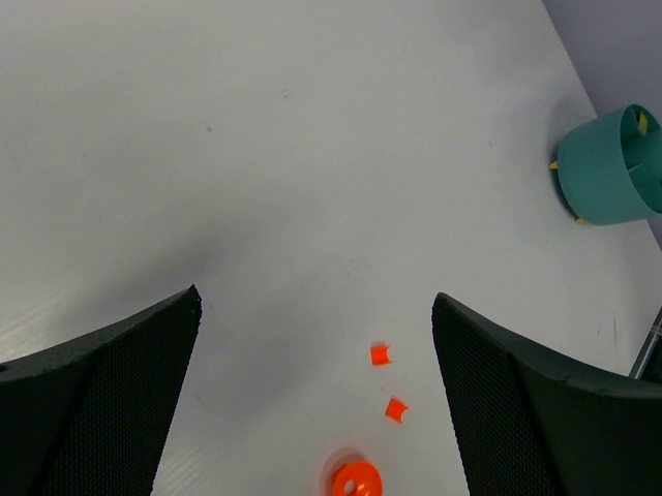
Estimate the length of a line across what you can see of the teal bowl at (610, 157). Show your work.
True size: about 14.0 cm
Edges: (609, 114), (609, 223)
Size in pixels = 223 - 114 = 109 px
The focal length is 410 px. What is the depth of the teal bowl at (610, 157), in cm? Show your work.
Distance from the camera = focal length * true size / size in pixels = 410 * 14.0 / 109 = 52.7 cm
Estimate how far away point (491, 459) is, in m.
0.093
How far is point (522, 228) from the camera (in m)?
0.508
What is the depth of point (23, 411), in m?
0.066
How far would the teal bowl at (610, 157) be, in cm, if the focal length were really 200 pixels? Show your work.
Distance from the camera = focal length * true size / size in pixels = 200 * 14.0 / 109 = 25.7 cm
